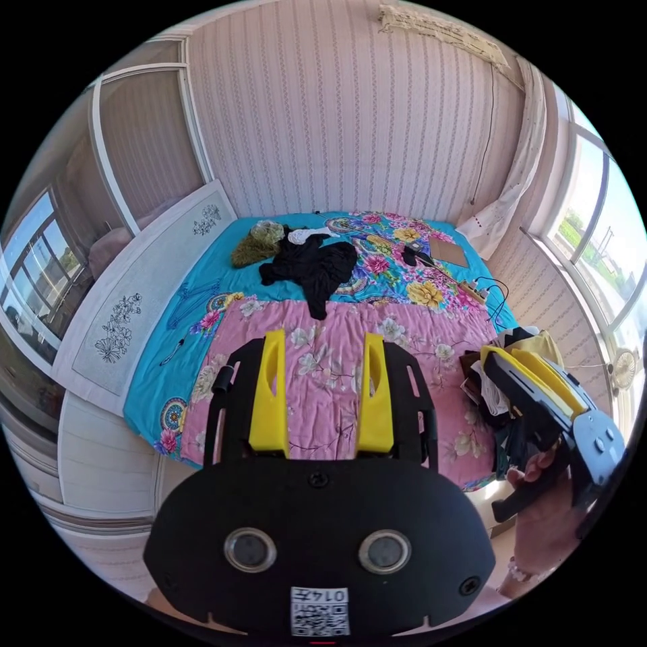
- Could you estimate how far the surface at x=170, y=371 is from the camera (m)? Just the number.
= 0.80
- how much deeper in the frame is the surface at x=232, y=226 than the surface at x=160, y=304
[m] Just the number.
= 0.61
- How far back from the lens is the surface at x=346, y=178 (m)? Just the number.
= 1.35
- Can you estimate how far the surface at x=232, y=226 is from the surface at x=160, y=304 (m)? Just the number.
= 1.05
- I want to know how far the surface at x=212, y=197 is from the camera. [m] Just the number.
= 1.30
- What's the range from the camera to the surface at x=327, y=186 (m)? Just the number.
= 1.44
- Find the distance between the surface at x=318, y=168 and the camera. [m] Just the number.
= 1.29
